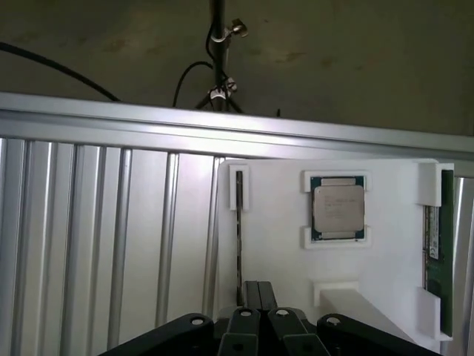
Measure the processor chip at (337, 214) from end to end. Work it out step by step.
Physical size ≈ 5.1 cm
Endpoints: (337, 177), (338, 239)
Apparent size = √((338 - 337)² + (239 - 177)²) = 62 px
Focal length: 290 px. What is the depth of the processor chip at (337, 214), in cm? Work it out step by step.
Distance = focal length · physical size / apparent size = 290 · 5.1 / 62 = 23.9 cm
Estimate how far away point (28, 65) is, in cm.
107.5
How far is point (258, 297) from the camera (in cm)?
13.1
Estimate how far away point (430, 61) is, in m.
1.170
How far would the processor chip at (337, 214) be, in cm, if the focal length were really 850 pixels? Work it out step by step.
Distance = focal length · physical size / apparent size = 850 · 5.1 / 62 = 69.9 cm
